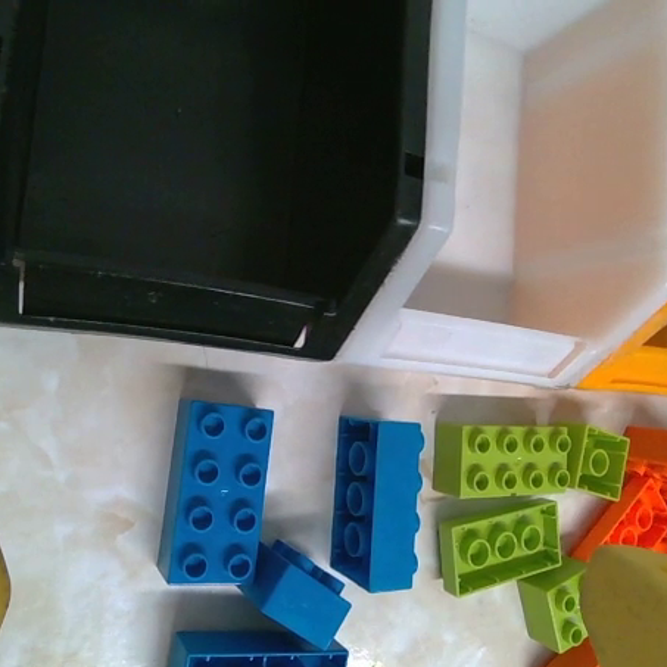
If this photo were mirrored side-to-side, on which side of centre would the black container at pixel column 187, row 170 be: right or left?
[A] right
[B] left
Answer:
[A]
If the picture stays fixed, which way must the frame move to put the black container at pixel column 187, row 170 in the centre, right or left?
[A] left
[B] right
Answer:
[A]
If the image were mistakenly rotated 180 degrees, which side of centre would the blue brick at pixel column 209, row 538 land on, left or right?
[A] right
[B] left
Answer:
[A]
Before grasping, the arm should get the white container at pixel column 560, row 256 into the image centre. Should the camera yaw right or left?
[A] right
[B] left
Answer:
[A]
